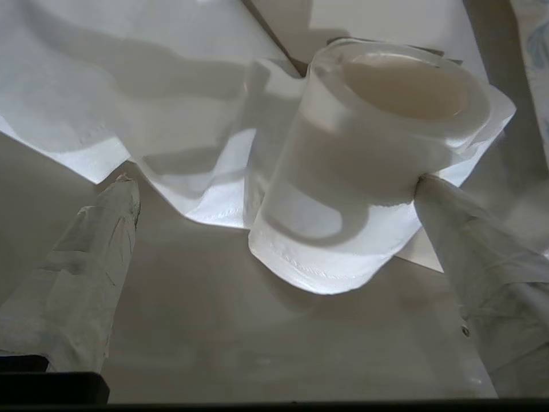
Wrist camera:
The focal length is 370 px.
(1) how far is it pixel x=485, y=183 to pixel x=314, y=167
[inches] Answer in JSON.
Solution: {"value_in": 4.9}
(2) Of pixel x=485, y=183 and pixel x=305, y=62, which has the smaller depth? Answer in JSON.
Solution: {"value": "pixel x=305, y=62"}
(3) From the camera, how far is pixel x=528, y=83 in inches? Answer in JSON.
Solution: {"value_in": 5.9}
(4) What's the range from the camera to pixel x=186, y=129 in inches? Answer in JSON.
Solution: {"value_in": 6.3}
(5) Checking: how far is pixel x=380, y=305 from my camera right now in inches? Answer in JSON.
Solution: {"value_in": 8.6}
